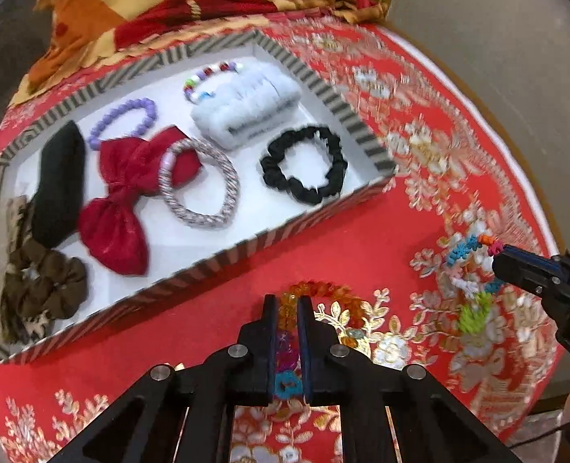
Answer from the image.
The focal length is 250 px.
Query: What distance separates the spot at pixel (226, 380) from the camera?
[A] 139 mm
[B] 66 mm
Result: [B] 66 mm
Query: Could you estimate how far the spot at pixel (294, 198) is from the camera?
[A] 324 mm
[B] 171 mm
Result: [B] 171 mm
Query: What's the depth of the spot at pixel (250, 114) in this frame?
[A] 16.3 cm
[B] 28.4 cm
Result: [A] 16.3 cm
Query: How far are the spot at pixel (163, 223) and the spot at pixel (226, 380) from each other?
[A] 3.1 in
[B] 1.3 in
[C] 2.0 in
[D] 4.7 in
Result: [D] 4.7 in
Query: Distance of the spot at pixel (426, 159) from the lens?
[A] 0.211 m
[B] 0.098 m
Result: [A] 0.211 m
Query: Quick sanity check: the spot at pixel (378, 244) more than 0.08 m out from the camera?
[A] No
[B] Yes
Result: [B] Yes
